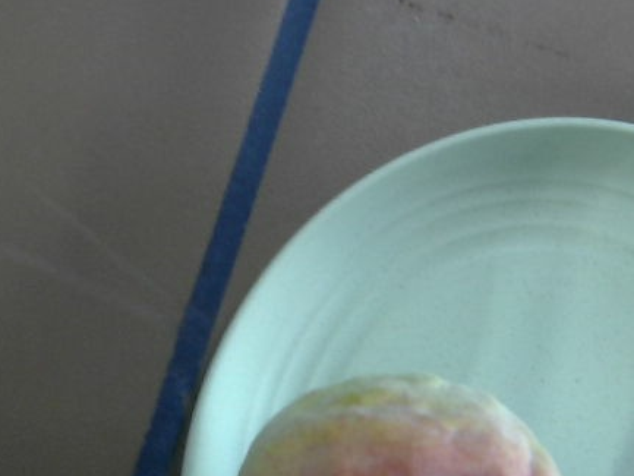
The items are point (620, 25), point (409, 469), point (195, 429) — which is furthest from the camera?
point (620, 25)

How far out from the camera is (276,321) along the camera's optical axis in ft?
0.66

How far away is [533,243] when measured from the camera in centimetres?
22.2

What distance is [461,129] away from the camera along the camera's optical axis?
0.23 m

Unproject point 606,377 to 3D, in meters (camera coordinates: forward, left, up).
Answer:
(0.222, -0.096, -0.046)

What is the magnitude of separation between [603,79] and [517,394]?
0.12 metres

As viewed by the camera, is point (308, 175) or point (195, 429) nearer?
point (195, 429)

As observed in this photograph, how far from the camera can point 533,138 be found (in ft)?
0.67

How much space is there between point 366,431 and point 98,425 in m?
0.11

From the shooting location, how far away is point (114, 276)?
22.2cm

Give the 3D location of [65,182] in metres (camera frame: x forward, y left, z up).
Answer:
(0.223, 0.082, 0.018)

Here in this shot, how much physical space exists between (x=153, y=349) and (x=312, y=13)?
0.12 m

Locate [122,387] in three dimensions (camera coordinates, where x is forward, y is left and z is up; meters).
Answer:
(0.221, 0.062, -0.048)

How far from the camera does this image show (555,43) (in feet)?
0.78

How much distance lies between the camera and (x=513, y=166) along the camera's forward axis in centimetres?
20.9

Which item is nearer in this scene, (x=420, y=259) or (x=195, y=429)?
(x=195, y=429)

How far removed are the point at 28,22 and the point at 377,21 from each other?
116mm

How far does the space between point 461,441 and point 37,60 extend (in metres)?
0.18

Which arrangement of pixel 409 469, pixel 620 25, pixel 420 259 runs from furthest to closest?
pixel 620 25 > pixel 420 259 > pixel 409 469

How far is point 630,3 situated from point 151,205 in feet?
0.60

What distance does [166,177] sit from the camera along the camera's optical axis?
225 mm

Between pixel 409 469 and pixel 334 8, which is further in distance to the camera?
pixel 334 8

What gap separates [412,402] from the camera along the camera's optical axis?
154 mm
